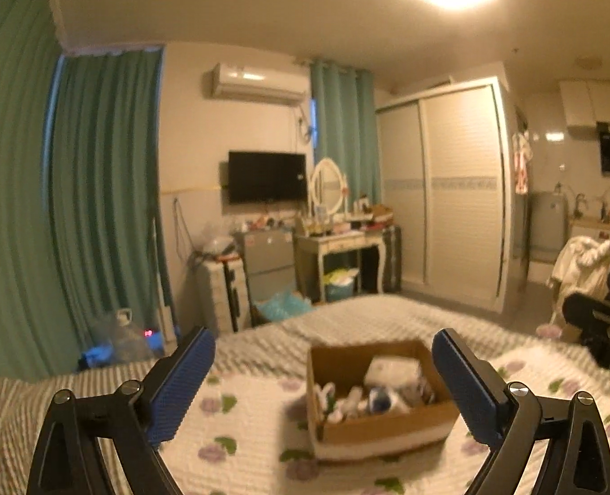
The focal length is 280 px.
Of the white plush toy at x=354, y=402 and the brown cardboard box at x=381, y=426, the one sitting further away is the white plush toy.
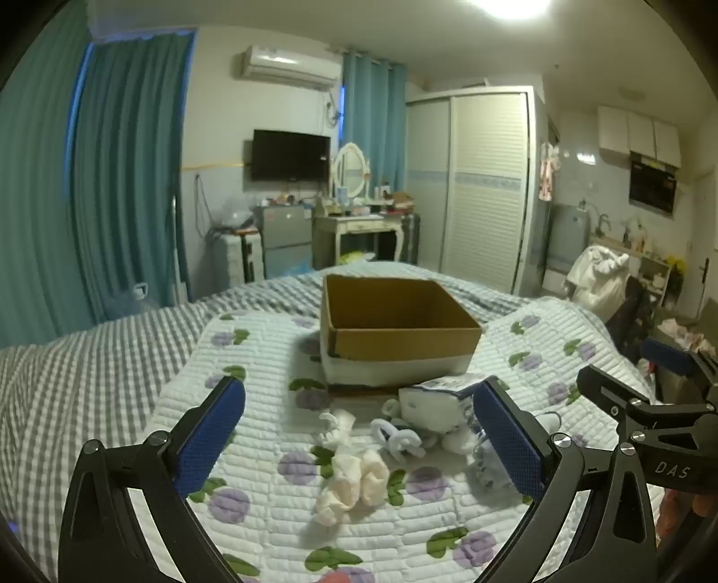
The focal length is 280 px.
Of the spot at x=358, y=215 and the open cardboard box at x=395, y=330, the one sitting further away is the spot at x=358, y=215.
